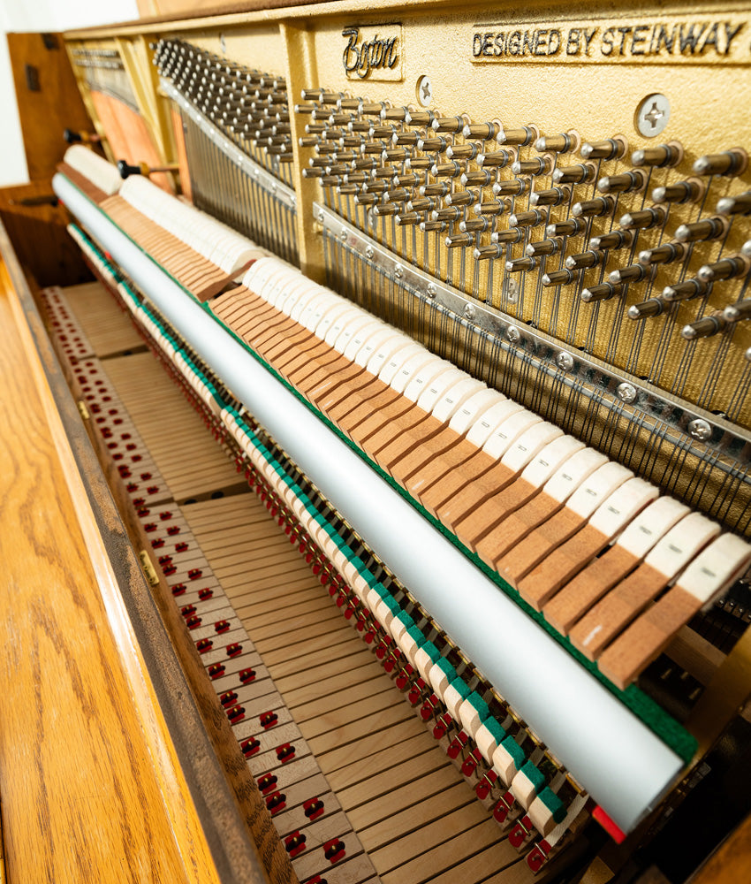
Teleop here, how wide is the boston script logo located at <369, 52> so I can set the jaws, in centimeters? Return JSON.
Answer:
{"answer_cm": 6.0}
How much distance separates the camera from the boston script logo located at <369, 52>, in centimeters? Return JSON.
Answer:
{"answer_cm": 81.6}
